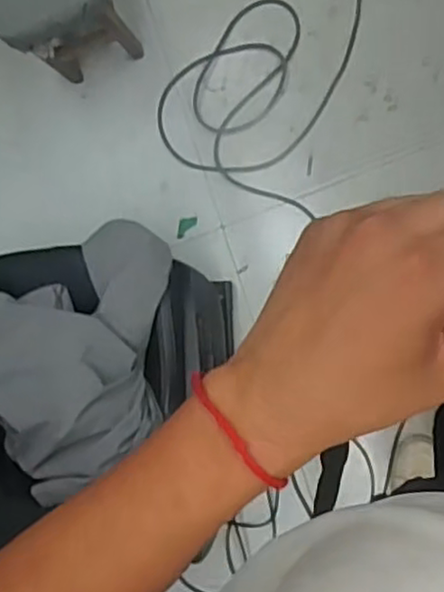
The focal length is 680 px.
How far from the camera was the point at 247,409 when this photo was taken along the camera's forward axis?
11.17 inches

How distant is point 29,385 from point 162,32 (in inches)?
32.62

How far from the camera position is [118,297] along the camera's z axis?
49.62 inches

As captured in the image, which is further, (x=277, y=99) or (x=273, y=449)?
(x=277, y=99)

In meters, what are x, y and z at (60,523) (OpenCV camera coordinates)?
(-0.075, 0.106, 0.315)

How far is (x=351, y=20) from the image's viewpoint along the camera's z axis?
142.2 centimetres

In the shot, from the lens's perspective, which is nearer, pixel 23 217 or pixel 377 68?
pixel 377 68

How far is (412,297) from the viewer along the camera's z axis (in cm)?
25.2

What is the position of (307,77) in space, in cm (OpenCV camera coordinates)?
(18.0, -45.3, 145.2)

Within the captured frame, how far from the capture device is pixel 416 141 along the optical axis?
1375 millimetres

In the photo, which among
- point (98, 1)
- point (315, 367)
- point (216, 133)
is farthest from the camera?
point (216, 133)

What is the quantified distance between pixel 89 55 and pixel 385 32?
633 mm

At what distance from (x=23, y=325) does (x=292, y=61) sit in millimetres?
773

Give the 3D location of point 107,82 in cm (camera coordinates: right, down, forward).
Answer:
(-25.0, -47.0, 157.7)

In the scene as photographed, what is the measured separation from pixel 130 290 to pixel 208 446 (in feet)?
3.23

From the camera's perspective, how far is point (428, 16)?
1.39 m

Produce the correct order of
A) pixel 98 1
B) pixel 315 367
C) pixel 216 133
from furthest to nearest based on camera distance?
1. pixel 216 133
2. pixel 98 1
3. pixel 315 367

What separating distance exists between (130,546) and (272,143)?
1263 millimetres

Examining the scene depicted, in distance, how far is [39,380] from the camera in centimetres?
120.6

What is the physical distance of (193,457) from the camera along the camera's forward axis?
28.7 cm

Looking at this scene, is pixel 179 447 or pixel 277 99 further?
pixel 277 99

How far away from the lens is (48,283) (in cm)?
129.6

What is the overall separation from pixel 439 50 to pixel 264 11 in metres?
0.37
